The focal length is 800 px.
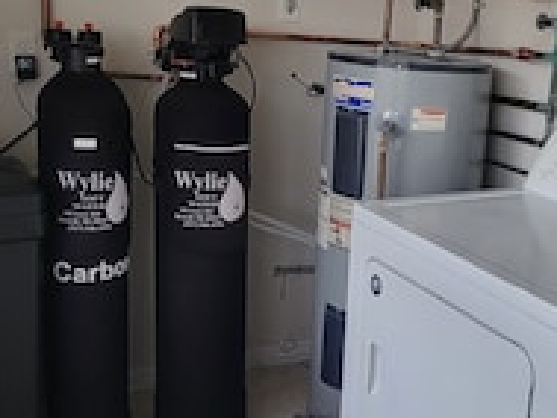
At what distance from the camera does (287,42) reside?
2.79 meters

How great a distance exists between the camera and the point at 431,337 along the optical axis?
1.60 metres

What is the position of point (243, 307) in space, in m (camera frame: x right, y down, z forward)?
(-0.09, 0.30, 2.50)

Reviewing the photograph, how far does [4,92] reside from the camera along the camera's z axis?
8.24 ft

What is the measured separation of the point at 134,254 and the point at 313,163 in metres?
0.68

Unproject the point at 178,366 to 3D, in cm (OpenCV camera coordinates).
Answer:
(-27, 46, 246)

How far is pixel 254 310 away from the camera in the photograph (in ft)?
10.00

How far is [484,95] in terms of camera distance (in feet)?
7.68

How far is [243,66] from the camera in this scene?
2.75 meters

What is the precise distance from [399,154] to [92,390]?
108cm

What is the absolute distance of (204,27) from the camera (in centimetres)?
221

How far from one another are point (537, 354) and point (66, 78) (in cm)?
148

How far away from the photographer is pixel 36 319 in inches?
87.8

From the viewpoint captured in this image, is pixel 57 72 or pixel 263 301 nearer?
pixel 57 72

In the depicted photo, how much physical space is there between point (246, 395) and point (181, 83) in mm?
1122

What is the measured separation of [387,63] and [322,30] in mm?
659

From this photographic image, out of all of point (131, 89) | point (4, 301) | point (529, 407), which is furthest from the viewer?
point (131, 89)

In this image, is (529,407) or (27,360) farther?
(27,360)

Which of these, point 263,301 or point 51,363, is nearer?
point 51,363

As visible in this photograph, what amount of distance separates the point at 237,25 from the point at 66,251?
29.8 inches

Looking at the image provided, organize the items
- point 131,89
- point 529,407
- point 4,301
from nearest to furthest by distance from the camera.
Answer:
point 529,407 < point 4,301 < point 131,89

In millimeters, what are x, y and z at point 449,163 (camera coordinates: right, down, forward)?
(512, -136, 2314)

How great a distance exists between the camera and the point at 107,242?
2.30 meters
